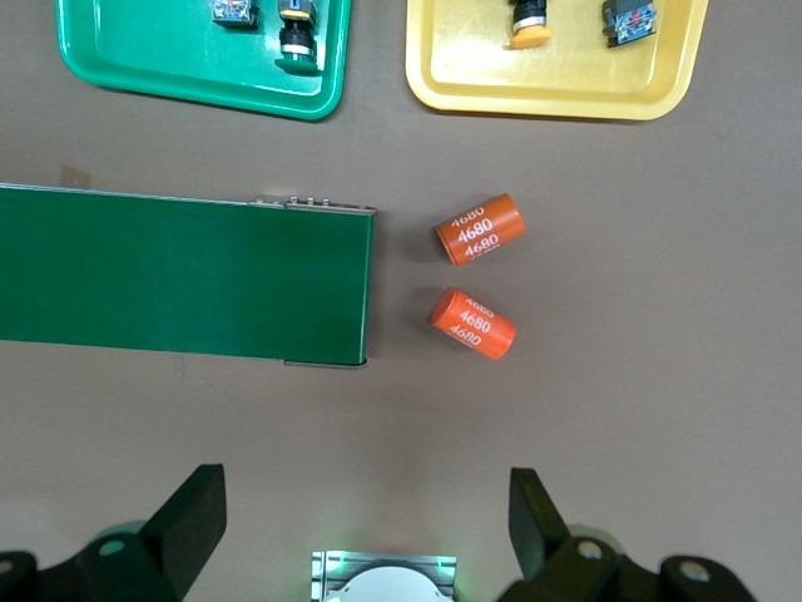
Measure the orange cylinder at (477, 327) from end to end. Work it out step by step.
Actual size: about 8.7 cm
Endpoints: (439, 303), (509, 347)
Apparent size = sqrt((509 - 439)^2 + (347 - 303)^2) = 83 px
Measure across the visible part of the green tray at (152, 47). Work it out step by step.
Actual size: about 25.2 cm
Endpoints: (64, 60), (345, 60)
Apparent size = 345 - 64 = 281 px
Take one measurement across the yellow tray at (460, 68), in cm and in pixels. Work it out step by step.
Actual size: about 26.7 cm
Endpoints: (406, 60), (693, 60)
Apparent size = 693 - 406 = 287 px
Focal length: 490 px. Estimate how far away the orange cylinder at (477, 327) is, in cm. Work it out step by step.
Depth = focal length * actual size / apparent size = 490 * 8.7 / 83 = 51.4 cm
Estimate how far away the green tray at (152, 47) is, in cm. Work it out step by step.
Depth = focal length * actual size / apparent size = 490 * 25.2 / 281 = 43.9 cm
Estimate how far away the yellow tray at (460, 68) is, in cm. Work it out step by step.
Depth = focal length * actual size / apparent size = 490 * 26.7 / 287 = 45.6 cm
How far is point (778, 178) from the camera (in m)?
0.504
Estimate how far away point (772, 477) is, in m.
0.629
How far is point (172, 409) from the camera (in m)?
0.579
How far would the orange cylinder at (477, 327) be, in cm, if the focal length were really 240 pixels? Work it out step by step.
Depth = focal length * actual size / apparent size = 240 * 8.7 / 83 = 25.2 cm
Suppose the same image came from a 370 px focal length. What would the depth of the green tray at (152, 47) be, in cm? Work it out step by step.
Depth = focal length * actual size / apparent size = 370 * 25.2 / 281 = 33.2 cm
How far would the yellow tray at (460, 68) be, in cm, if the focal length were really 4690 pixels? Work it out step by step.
Depth = focal length * actual size / apparent size = 4690 * 26.7 / 287 = 436.3 cm
